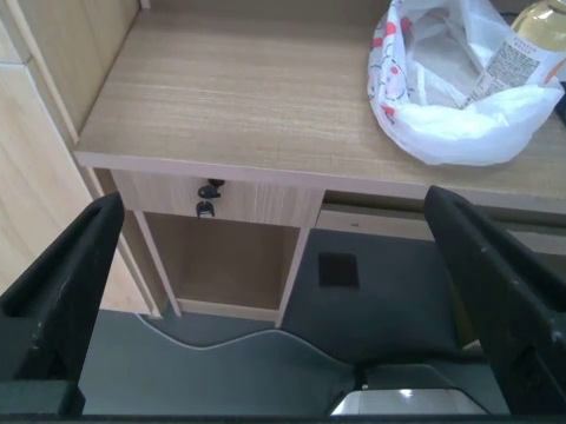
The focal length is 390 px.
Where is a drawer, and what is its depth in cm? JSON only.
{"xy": [252, 201], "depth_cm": 54.1}
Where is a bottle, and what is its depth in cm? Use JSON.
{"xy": [551, 25], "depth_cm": 38.9}
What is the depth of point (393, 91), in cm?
49.1
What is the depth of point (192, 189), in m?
0.527
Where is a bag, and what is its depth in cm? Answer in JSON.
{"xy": [439, 35], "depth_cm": 60.2}
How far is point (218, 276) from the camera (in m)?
1.021
